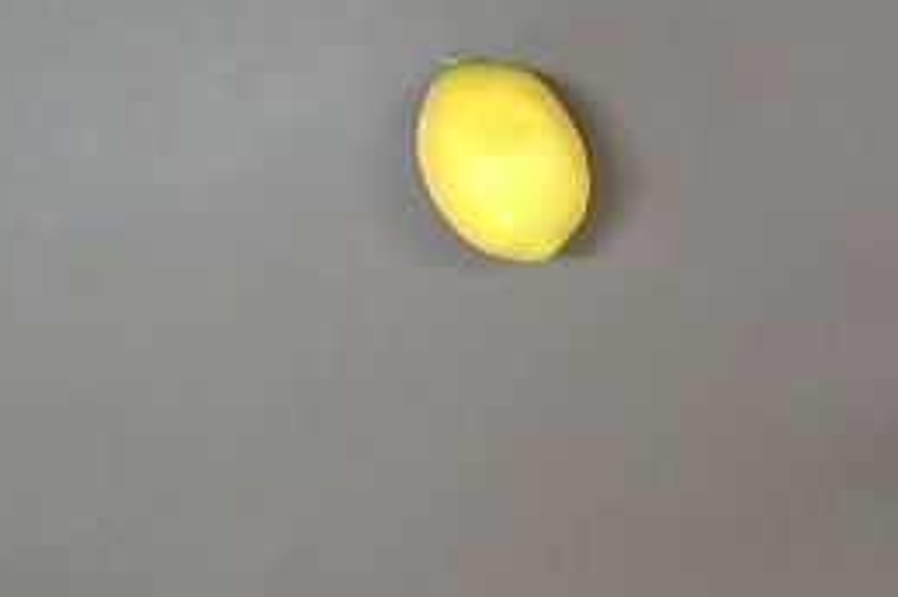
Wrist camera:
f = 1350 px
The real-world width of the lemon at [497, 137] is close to 0.066 m.
